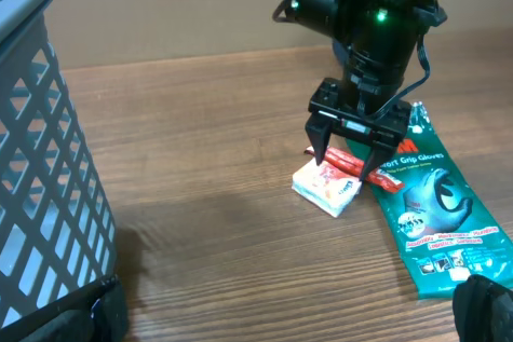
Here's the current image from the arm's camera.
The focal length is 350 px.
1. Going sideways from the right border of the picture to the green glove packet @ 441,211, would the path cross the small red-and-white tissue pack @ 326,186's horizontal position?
No.
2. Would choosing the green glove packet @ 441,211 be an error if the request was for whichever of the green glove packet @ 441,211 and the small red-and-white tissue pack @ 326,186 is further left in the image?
Yes.
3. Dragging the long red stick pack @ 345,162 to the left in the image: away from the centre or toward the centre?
Toward the centre.
